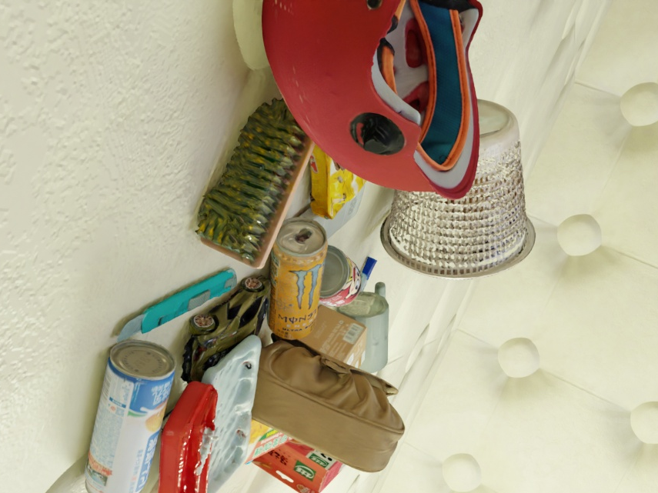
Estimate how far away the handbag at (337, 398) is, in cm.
81.8
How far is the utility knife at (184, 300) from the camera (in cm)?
62.3
